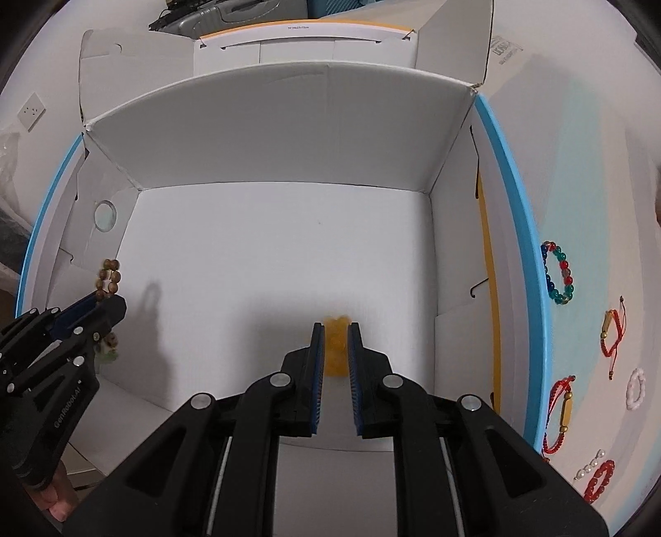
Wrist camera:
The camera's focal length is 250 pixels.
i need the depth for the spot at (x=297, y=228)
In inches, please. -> ~8.2 inches.
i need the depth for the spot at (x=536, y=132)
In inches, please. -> ~11.5 inches.
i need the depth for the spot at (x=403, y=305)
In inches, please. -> ~7.4 inches.
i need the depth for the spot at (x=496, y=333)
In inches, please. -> ~3.8 inches.
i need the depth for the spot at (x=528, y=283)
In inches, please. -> ~3.1 inches.
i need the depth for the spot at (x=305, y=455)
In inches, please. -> ~6.0 inches.
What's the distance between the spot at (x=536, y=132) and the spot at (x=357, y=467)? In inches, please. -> ~20.8 inches.
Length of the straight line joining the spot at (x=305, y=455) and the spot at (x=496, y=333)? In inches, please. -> ~6.2 inches.
